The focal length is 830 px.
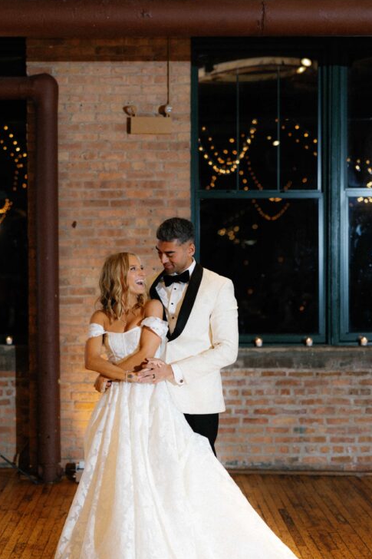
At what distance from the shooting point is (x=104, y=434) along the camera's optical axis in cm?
371

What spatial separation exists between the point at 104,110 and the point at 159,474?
3.34 meters

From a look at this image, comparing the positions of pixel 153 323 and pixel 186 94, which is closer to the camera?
pixel 153 323

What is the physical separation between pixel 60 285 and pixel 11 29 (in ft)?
5.98

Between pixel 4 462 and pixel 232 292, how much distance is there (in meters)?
3.04

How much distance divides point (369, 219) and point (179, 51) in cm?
192

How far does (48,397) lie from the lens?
19.5 feet

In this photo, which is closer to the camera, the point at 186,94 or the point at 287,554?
the point at 287,554

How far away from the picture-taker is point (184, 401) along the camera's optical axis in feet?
13.3

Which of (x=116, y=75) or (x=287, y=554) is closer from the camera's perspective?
(x=287, y=554)

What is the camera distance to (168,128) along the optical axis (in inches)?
243

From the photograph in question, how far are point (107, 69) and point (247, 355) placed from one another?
2.35 metres

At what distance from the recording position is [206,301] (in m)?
4.04

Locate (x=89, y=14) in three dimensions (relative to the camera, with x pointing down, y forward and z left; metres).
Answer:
(-1.70, 5.43, 0.62)

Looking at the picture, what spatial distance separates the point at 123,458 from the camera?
362cm

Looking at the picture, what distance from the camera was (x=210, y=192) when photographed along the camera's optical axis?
6390 mm

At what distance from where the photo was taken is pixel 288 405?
6.22 metres

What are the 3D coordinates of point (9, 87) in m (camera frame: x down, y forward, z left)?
(-1.37, 5.99, 1.26)

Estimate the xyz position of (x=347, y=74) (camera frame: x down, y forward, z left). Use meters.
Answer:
(-1.56, 6.47, -1.23)

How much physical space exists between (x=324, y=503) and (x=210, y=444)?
1662 millimetres

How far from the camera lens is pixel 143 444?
3.66 m
